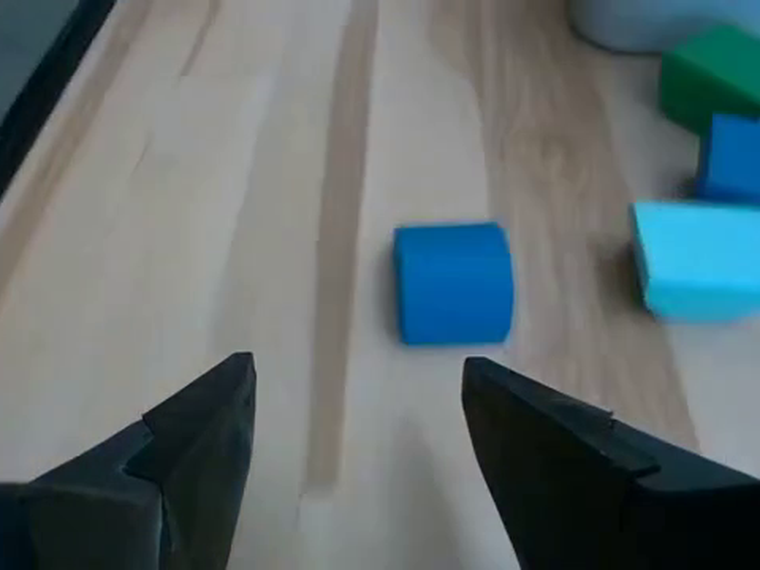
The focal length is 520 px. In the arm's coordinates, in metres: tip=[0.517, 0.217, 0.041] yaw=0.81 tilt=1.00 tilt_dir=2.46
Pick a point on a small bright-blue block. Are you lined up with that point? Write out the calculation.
Small bright-blue block: at (756, 171)
Where the gripper would land if it went straight down: (369, 435)
Error right in the picture ~ 0.118 m
Error up in the picture ~ 0.066 m
Picture right, in the arm's axes = (cos(yaw), sin(yaw)) = (cos(0.81), sin(0.81)) = (0.689, 0.724)
Picture up, in the arm's axes = (-sin(yaw), cos(yaw)) = (-0.724, 0.689)
Move = error right * picture right + error up * picture up = 0.118 * (0.689, 0.724) + 0.066 * (-0.724, 0.689) = (0.034, 0.131) m
Goal = tip + move = (0.517, 0.217) + (0.034, 0.131) = (0.551, 0.348) m
Distance to move = sqrt(0.034**2 + 0.131**2) = 0.135 m
Lined up (within 0.02 m)? 0.135 >= 0.02, so no
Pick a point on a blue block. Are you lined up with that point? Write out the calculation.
Blue block: at (453, 258)
Where the gripper would land if it went straight down: (369, 435)
Error right in the picture ~ 0.026 m
Error up in the picture ~ 0.042 m
Picture right, in the arm's axes = (cos(yaw), sin(yaw)) = (cos(0.81), sin(0.81)) = (0.689, 0.724)
Picture up, in the arm's axes = (-sin(yaw), cos(yaw)) = (-0.724, 0.689)
Move = error right * picture right + error up * picture up = 0.026 * (0.689, 0.724) + 0.042 * (-0.724, 0.689) = (-0.012, 0.048) m
Goal = tip + move = (0.517, 0.217) + (-0.012, 0.048) = (0.505, 0.265) m
Distance to move = sqrt((-0.012)**2 + 0.048**2) = 0.049 m
Lined up (within 0.02 m)? 0.049 >= 0.02, so no
